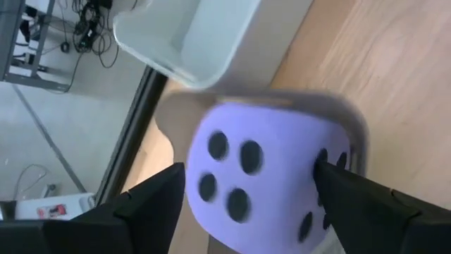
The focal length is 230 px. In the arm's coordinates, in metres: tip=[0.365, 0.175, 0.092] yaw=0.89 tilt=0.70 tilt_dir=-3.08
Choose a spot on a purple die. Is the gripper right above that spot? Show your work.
Purple die: at (261, 176)
Where the gripper would land: (257, 168)
Error right in the image ~ 0.002 m
Error up in the image ~ -0.004 m
Image right, in the arm's axes = (cos(yaw), sin(yaw)) = (cos(0.89), sin(0.89)) = (0.629, 0.777)
Image up, in the arm's axes = (-sin(yaw), cos(yaw)) = (-0.777, 0.629)
Move = error right * image right + error up * image up = 0.002 * (0.629, 0.777) + (-0.004) * (-0.777, 0.629) = (0.004, -0.001) m
Target = tip + move = (0.365, 0.175) + (0.004, -0.001) = (0.369, 0.174) m
Length of the move = sqrt(0.004**2 + (-0.001)**2) = 0.004 m
Lined up (within 0.02 m)? 0.004 < 0.02, so yes
